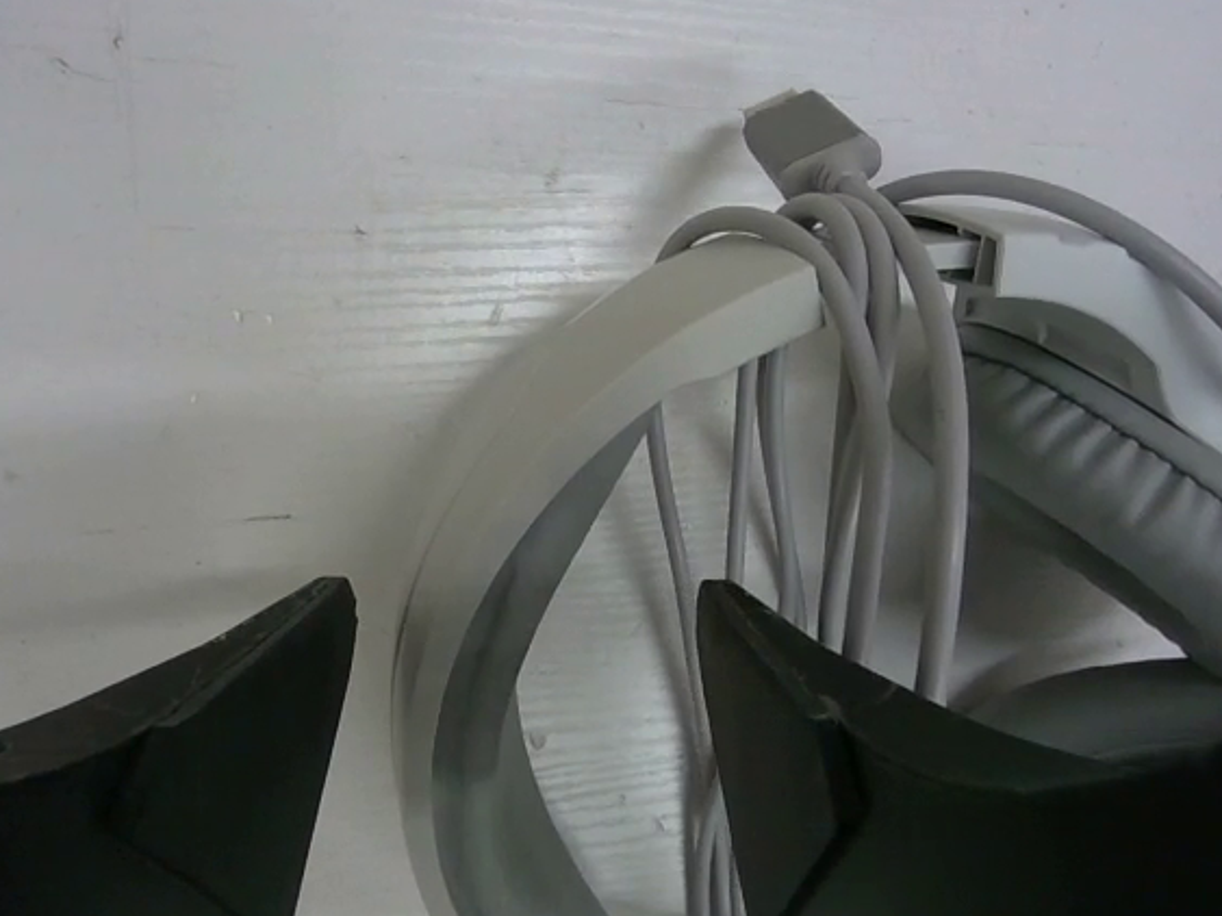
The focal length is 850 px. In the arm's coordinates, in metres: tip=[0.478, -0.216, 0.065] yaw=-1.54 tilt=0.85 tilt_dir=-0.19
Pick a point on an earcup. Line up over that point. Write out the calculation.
Earcup: at (1082, 469)
Spot straight below the gripper: (536, 597)
Gap right in the image ≈ 0.099 m
Gap up in the image ≈ 0.021 m
Image right, in the arm's axes = (cos(yaw), sin(yaw)) = (cos(-1.54), sin(-1.54)) = (0.031, -1.000)
Image up, in the arm's axes = (-sin(yaw), cos(yaw)) = (1.000, 0.031)
Move = gap right × image right + gap up × image up = 0.099 × (0.031, -1.000) + 0.021 × (1.000, 0.031) = (0.024, -0.098) m
Goal = tip + move = (0.478, -0.216) + (0.024, -0.098) = (0.502, -0.314) m
Distance to move = √(0.024² + (-0.098)²) = 0.101 m
Already lined up (within 0.02 m)? 0.101 ≥ 0.02, so no
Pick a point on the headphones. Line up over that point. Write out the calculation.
Headphones: at (1073, 389)
Spot straight below the gripper: (536, 597)
Gap right in the image ≈ 0.096 m
Gap up in the image ≈ 0.035 m
Image right, in the arm's axes = (cos(yaw), sin(yaw)) = (cos(-1.54), sin(-1.54)) = (0.031, -1.000)
Image up, in the arm's axes = (-sin(yaw), cos(yaw)) = (1.000, 0.031)
Move = gap right × image right + gap up × image up = 0.096 × (0.031, -1.000) + 0.035 × (1.000, 0.031) = (0.038, -0.095) m
Goal = tip + move = (0.478, -0.216) + (0.038, -0.095) = (0.516, -0.311) m
Distance to move = √(0.038² + (-0.095)²) = 0.102 m
Already lined up (within 0.02 m)? 0.102 ≥ 0.02, so no
